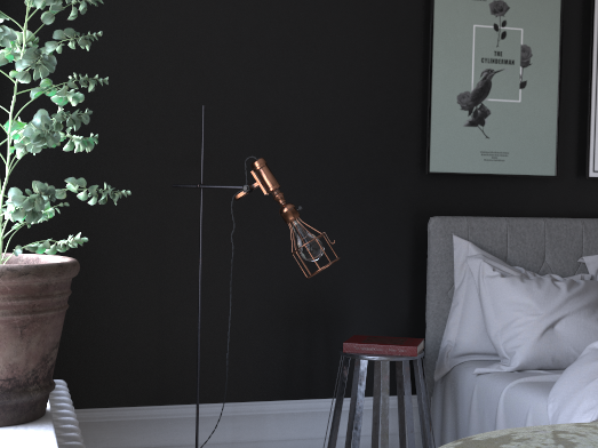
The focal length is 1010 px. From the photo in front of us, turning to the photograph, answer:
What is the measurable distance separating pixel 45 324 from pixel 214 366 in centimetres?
305

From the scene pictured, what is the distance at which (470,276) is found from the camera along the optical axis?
520cm

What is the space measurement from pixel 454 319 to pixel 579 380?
113 centimetres

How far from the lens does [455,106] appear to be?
5404 millimetres

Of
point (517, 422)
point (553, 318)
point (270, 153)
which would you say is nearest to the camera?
point (517, 422)

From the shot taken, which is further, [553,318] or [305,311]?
[305,311]

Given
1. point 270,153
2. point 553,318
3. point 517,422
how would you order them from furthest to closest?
point 270,153 → point 553,318 → point 517,422

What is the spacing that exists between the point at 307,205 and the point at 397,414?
1229mm

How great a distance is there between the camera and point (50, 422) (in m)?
2.18

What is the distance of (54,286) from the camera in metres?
2.15

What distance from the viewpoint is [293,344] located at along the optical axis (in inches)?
207

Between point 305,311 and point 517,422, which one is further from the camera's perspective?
point 305,311

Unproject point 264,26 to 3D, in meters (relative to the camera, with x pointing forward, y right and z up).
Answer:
(5.15, -0.17, 1.00)

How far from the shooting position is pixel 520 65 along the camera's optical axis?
5502 mm

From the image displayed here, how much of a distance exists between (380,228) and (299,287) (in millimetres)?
541

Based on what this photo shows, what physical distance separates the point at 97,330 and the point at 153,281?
360mm

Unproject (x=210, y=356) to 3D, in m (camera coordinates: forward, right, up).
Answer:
(5.14, -0.44, -0.67)

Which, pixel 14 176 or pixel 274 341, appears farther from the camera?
pixel 274 341

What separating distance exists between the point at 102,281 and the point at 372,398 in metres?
1.55

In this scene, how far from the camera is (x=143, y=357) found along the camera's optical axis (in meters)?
5.04

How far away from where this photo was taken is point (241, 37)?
5121 millimetres

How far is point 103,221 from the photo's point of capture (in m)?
4.96

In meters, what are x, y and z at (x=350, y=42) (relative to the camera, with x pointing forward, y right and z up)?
(5.28, 0.27, 0.94)
